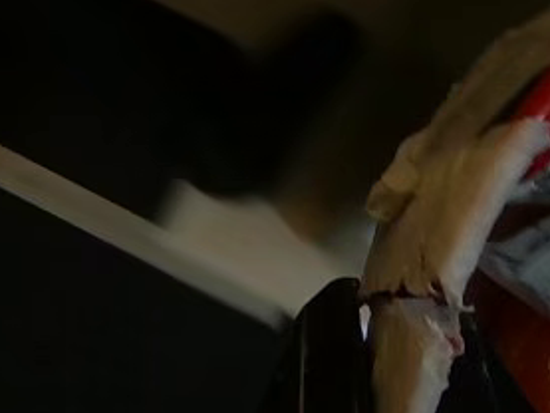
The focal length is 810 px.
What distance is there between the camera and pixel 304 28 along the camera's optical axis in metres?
0.825

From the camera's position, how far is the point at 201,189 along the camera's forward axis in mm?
793

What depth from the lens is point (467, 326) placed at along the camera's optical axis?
7.9 centimetres

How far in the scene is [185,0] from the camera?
0.831 meters

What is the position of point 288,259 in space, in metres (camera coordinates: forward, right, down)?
(0.796, 0.014, 0.050)

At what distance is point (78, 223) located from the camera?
76.1 cm

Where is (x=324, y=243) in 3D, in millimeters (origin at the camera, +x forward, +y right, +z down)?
(797, 49, 35)

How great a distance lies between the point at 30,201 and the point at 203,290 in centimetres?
18.0

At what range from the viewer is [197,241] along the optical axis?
30.78 inches

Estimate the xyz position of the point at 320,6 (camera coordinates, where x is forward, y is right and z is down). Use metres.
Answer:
(0.856, 0.050, -0.216)

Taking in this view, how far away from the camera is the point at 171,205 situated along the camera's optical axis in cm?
78.4

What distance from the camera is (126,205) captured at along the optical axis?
0.774 metres

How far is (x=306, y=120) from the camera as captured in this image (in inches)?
31.99
